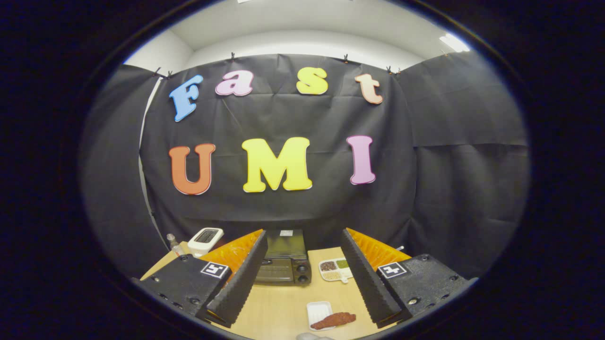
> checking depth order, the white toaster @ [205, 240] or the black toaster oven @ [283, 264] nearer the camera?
The black toaster oven
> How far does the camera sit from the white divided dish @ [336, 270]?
19.4 inches
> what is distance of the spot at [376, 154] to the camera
31.9 inches
